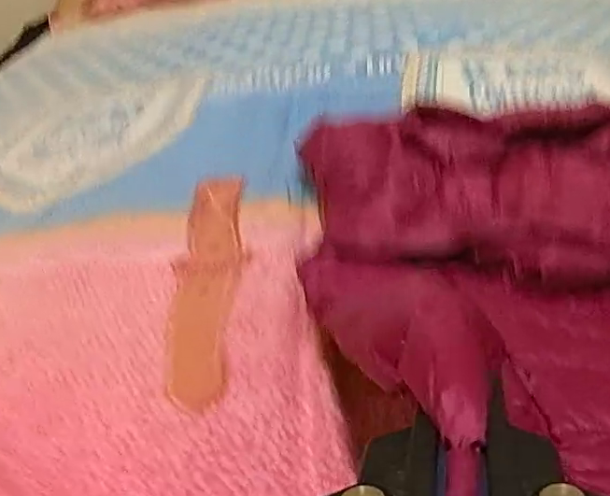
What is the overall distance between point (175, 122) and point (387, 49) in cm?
35.2

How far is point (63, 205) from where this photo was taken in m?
0.569

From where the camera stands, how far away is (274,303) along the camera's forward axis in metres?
0.405

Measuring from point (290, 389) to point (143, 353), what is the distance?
108mm

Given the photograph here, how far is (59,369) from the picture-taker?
0.368m

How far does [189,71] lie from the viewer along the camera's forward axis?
0.867m

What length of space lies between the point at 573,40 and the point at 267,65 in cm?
50.2

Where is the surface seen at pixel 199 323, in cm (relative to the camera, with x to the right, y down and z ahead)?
(-7.5, 5.2, 39.7)

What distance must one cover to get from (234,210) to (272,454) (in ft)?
0.843

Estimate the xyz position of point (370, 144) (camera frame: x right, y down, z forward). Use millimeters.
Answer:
(52, -84, 462)

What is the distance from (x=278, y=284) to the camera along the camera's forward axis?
422 millimetres

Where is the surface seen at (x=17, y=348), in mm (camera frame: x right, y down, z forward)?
(-220, 73, 389)

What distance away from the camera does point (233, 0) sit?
4.262ft

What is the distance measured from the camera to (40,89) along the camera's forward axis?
0.939 m

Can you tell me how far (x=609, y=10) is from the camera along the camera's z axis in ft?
3.313

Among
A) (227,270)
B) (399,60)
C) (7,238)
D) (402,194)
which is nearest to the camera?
(402,194)

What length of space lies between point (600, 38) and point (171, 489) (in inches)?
36.92

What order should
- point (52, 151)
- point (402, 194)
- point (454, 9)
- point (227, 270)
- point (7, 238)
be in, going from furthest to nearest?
1. point (454, 9)
2. point (52, 151)
3. point (7, 238)
4. point (227, 270)
5. point (402, 194)

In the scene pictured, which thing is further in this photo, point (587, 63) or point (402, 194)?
point (587, 63)

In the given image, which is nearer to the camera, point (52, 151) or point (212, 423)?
point (212, 423)

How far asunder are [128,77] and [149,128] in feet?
0.867

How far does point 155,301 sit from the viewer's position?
423mm

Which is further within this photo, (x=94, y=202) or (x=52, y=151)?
(x=52, y=151)
